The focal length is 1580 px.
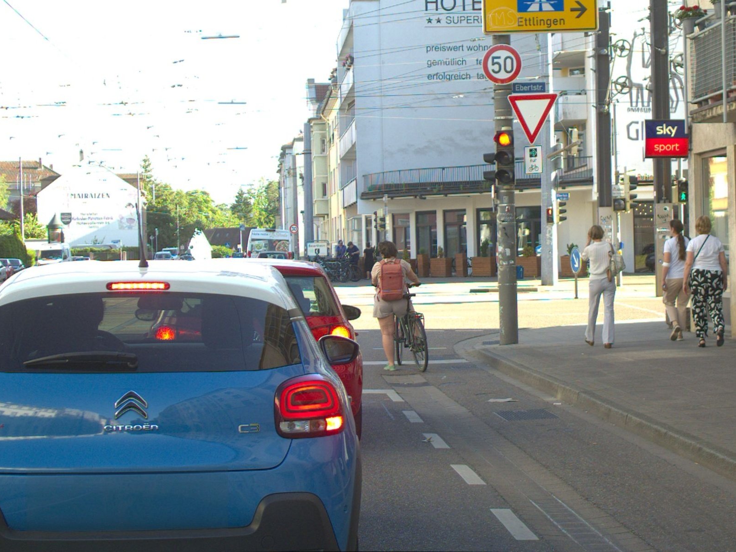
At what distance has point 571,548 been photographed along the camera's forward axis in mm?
8278

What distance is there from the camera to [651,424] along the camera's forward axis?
1271cm

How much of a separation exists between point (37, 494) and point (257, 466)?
2.54 feet

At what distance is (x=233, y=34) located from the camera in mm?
66587

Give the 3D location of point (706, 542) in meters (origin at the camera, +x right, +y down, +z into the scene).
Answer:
(1.75, 1.37, 8.18)

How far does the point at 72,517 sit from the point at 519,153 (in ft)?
228

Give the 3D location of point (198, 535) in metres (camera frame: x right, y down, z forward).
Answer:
(-0.59, 0.90, 5.53)

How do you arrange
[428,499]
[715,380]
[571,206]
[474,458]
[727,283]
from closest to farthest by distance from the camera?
[428,499] < [474,458] < [715,380] < [727,283] < [571,206]

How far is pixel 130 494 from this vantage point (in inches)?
218

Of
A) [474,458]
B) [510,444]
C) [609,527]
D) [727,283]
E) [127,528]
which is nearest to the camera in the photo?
[127,528]

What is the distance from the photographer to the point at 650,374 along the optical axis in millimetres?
16543

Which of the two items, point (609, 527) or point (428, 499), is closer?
point (609, 527)

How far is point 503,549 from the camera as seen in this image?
26.7ft

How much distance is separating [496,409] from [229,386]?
9.79 meters

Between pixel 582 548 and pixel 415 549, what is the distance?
870 millimetres

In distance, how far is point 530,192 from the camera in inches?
2710

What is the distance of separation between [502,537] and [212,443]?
10.5 feet

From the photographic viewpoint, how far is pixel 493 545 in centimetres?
828

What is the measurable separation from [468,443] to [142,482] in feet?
23.8

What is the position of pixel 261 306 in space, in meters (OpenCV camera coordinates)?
(-0.41, 0.12, 6.04)

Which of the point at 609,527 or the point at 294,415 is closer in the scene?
the point at 294,415

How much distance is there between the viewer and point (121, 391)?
5.64 m
